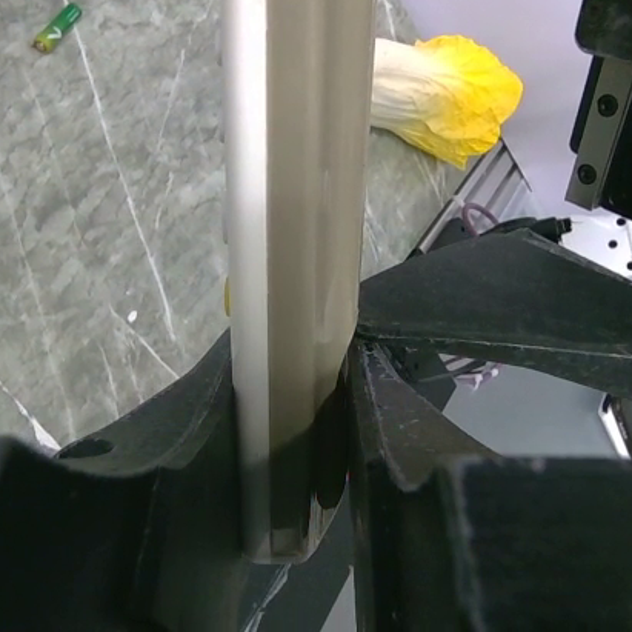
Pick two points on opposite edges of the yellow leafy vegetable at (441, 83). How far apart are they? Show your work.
Real size ≈ 11.9 cm
Opposite edges: (411, 145), (465, 37)
Size in the image = √((465 − 411)² + (145 − 37)²) = 121 px
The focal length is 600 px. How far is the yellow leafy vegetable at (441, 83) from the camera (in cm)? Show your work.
Depth = focal length × real size ÷ size in the image = 600 × 11.9 ÷ 121 = 59.0 cm
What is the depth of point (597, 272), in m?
0.153
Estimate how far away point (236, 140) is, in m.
0.084
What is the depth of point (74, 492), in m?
0.044
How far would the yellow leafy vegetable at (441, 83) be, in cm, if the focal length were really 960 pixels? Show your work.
Depth = focal length × real size ÷ size in the image = 960 × 11.9 ÷ 121 = 94.4 cm
